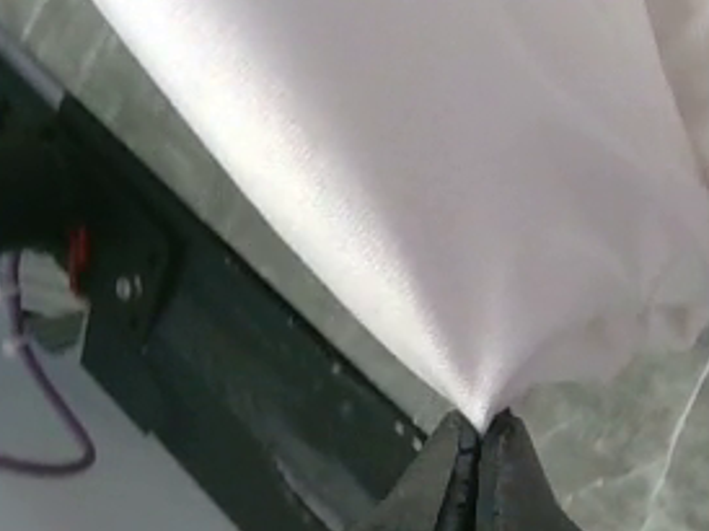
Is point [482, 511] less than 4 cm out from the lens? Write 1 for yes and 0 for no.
0
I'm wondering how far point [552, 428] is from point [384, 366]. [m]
about 0.087 m
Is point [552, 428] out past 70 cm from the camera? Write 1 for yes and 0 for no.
0
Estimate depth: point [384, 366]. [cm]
about 43.1 cm
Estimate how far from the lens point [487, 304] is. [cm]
about 15.6 cm
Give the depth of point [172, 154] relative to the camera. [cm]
about 50.8 cm
